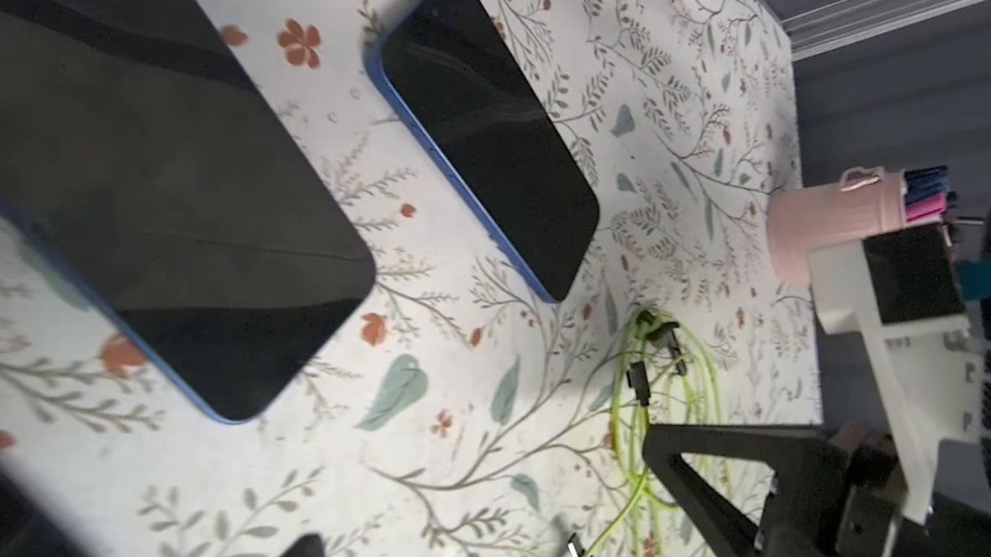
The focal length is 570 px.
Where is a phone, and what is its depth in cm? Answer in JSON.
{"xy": [445, 72], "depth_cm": 24.1}
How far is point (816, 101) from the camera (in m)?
0.722
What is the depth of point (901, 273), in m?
0.192
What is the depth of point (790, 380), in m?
0.557
